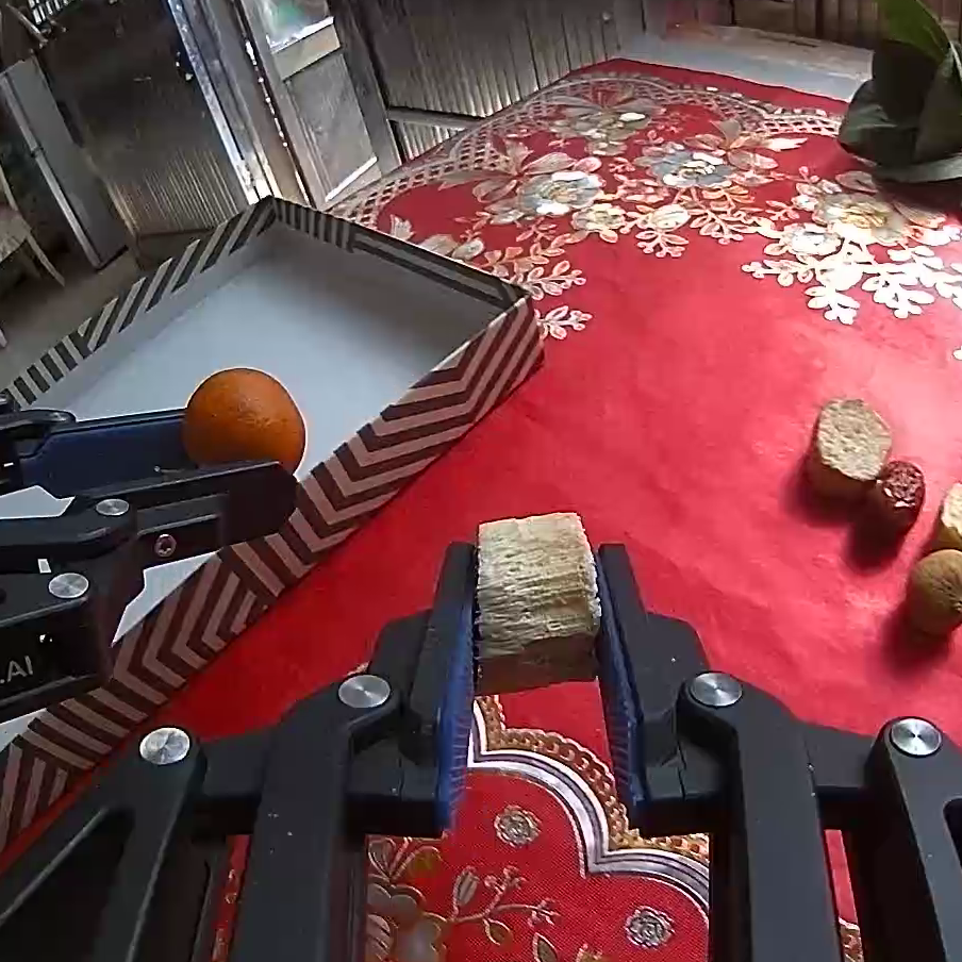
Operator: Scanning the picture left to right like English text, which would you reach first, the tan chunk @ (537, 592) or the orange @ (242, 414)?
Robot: The orange
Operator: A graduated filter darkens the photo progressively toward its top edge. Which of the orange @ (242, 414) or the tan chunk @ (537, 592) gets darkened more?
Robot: The orange
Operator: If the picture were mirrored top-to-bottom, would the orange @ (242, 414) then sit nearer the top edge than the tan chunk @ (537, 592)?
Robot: No
